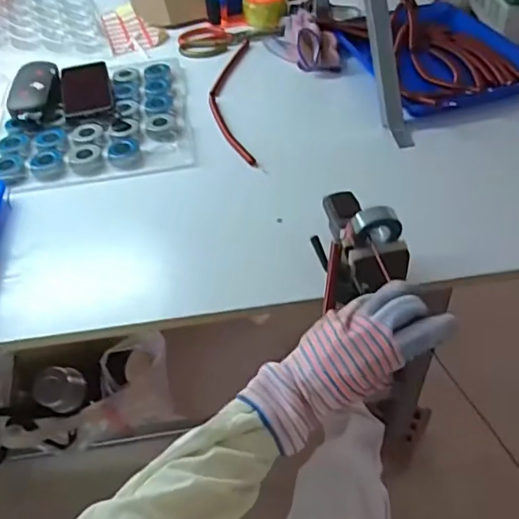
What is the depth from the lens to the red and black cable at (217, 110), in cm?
85.0
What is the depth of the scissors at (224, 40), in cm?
99.8
